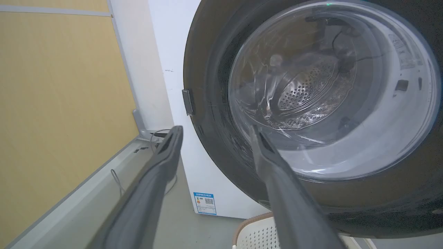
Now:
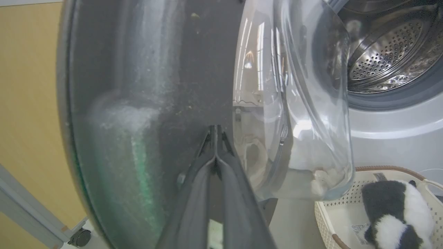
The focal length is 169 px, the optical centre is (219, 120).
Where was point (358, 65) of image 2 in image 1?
[284, 95]
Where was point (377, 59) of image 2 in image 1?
[300, 91]
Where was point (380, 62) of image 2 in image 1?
[303, 94]
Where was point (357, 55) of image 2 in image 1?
[283, 86]
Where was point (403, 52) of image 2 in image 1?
[321, 86]
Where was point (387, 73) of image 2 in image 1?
[308, 105]
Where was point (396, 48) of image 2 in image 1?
[315, 82]
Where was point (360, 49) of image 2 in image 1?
[285, 81]
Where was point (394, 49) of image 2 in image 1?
[313, 82]
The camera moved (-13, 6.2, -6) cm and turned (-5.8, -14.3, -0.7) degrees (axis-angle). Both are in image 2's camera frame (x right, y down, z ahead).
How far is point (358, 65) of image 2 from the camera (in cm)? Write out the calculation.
Same point in image 1: (284, 95)
Lens distortion: too large to triangulate
Estimated depth ≈ 67.2 cm
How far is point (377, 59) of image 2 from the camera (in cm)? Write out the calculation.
Same point in image 1: (300, 91)
Lens distortion: too large to triangulate
Estimated depth ≈ 61.2 cm
